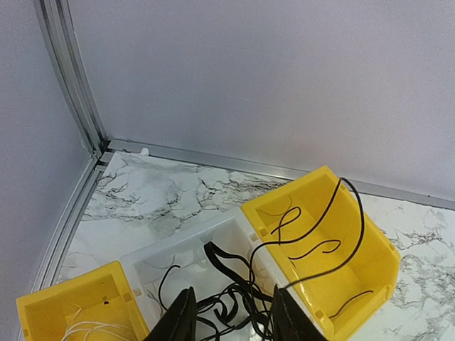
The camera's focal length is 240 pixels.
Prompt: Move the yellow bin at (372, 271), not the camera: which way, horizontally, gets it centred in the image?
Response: Left.

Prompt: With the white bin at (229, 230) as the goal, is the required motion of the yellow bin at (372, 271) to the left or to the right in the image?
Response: Left.

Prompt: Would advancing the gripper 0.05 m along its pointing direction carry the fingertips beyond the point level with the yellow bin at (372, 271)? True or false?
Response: False.

